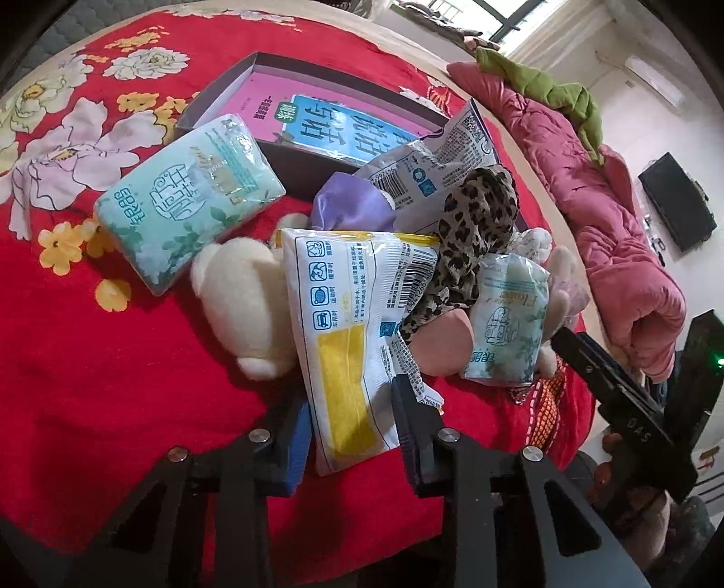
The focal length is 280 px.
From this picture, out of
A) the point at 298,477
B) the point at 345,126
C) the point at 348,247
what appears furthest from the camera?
the point at 345,126

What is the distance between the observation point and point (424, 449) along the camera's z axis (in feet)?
0.237

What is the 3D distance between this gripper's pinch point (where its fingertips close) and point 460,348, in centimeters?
5.7

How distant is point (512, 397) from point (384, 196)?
172mm

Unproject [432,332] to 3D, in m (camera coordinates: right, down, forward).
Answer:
(0.038, 0.011, 0.137)

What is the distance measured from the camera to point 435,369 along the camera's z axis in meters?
0.142

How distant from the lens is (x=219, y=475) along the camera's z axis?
6.0 cm

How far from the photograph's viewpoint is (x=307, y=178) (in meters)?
0.147

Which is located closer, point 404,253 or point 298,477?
point 298,477

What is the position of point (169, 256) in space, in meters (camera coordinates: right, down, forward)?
(-0.074, -0.021, 0.091)

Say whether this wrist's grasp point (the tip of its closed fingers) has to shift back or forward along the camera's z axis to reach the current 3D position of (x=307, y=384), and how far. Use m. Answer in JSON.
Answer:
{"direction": "back", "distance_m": 0.033}

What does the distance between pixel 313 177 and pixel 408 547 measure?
215 millimetres

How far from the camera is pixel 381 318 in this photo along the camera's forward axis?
11.5 cm

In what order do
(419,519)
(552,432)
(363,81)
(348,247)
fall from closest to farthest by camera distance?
(348,247) < (419,519) < (552,432) < (363,81)

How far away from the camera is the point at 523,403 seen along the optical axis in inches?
7.47

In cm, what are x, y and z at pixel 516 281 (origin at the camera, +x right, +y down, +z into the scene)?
(9.6, -1.7, 14.8)

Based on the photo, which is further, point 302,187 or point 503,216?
point 302,187

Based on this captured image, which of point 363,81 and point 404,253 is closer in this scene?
point 404,253

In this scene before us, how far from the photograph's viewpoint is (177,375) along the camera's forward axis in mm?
94

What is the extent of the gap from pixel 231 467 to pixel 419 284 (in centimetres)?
10.2

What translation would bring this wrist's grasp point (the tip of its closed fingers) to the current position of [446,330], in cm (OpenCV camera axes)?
(4.6, -2.5, 0.6)

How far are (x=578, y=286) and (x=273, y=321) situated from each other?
0.661ft

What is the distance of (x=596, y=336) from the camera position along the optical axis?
372mm

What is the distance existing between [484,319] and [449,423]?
0.211ft

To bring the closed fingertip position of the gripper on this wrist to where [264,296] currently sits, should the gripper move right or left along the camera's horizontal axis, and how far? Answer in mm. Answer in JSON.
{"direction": "left", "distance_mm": 34}

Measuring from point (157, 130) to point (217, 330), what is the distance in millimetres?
162

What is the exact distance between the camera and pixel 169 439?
0.270 feet
